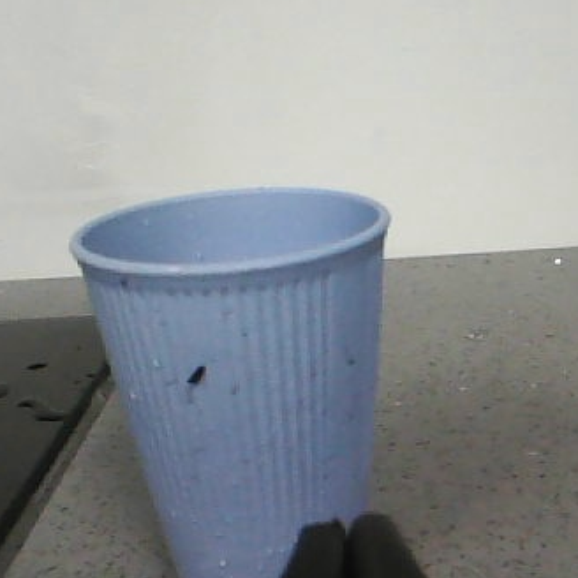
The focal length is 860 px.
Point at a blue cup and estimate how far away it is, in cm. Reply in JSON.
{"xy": [237, 296], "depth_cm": 19.3}
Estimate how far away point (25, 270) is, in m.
0.575
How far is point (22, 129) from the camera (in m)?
0.539
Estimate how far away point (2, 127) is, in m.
0.539
